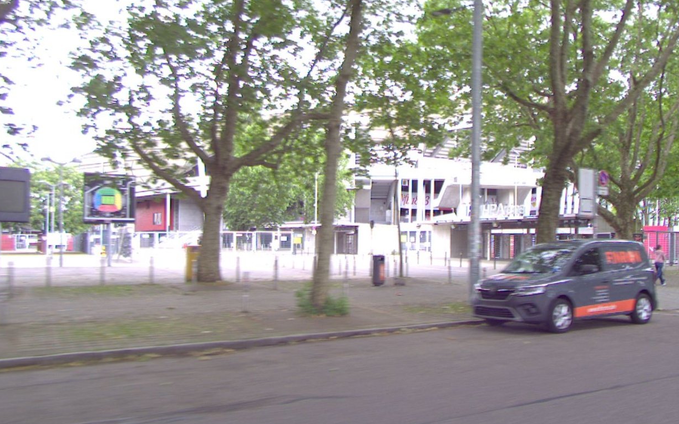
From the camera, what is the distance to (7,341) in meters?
8.59

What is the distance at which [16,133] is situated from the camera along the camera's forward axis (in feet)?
53.9

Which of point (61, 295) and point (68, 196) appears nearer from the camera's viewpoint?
point (61, 295)

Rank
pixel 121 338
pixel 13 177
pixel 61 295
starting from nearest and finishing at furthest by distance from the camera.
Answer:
pixel 121 338 → pixel 61 295 → pixel 13 177

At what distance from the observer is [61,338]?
8.73m

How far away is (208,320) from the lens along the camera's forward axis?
10756 mm

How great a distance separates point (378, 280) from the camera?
761 inches

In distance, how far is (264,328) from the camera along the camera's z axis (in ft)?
32.5

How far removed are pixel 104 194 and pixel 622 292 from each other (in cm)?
2869

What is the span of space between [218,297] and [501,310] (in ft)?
23.6

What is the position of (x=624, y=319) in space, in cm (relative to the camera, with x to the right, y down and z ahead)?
(612, 222, 1150)

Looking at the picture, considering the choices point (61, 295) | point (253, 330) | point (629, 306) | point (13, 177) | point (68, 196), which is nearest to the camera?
point (253, 330)

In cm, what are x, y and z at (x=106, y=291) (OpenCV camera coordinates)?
(-648, 213, 1524)

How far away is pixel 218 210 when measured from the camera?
17.9 m

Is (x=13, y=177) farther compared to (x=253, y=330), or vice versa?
(x=13, y=177)

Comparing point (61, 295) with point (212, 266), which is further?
point (212, 266)

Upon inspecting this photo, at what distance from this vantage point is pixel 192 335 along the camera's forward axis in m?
9.22

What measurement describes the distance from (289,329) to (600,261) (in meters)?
6.54

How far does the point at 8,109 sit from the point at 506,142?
2485 cm

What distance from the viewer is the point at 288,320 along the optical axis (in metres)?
10.8

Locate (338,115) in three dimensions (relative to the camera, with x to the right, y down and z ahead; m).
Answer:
(-0.02, -2.04, 12.12)

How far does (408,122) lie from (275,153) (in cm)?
543

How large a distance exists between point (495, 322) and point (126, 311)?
777 cm
